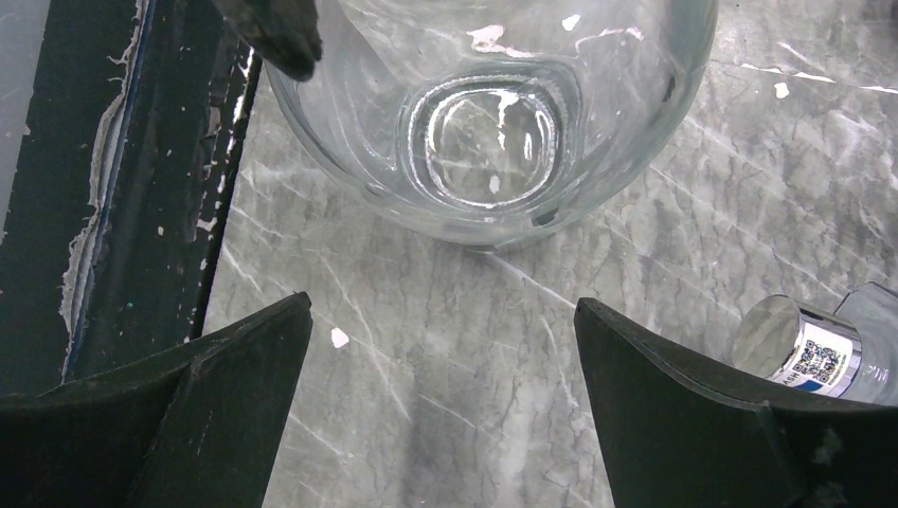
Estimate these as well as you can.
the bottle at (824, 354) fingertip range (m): 0.124
